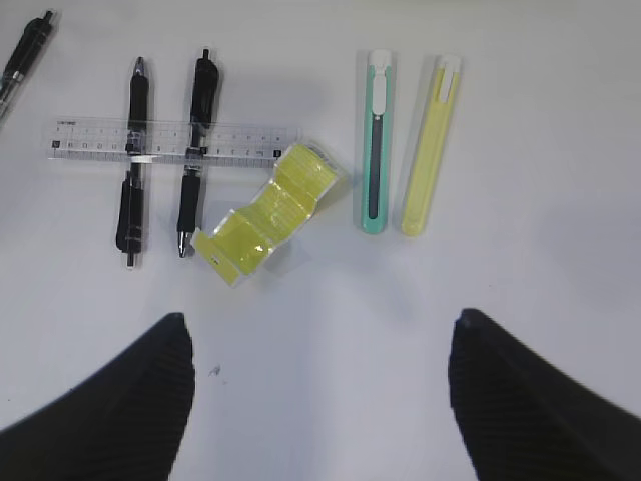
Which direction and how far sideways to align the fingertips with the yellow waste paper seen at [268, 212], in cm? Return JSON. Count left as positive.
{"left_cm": 2.9}

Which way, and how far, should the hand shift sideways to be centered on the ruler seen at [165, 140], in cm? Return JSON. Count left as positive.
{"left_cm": 10.0}

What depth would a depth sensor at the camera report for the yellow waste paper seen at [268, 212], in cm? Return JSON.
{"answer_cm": 33.3}

